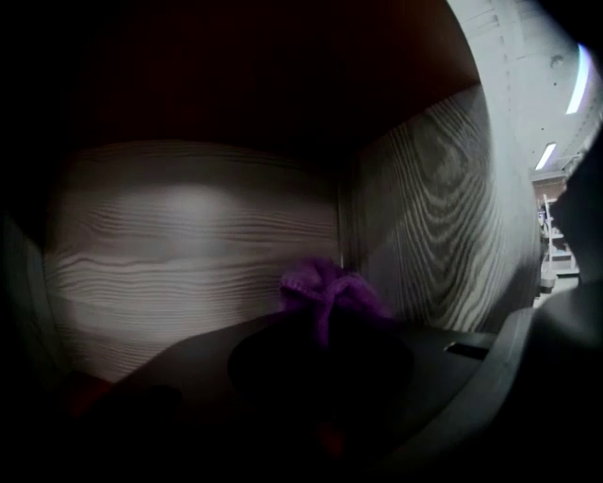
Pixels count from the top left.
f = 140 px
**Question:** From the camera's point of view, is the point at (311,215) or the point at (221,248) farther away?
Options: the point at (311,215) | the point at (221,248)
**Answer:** the point at (311,215)

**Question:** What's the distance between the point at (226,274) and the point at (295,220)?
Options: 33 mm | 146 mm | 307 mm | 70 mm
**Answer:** 70 mm

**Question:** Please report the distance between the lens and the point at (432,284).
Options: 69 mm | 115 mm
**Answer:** 69 mm

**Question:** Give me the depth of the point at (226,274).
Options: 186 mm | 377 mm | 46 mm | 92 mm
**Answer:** 92 mm

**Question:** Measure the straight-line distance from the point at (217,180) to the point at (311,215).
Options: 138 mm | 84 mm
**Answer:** 84 mm

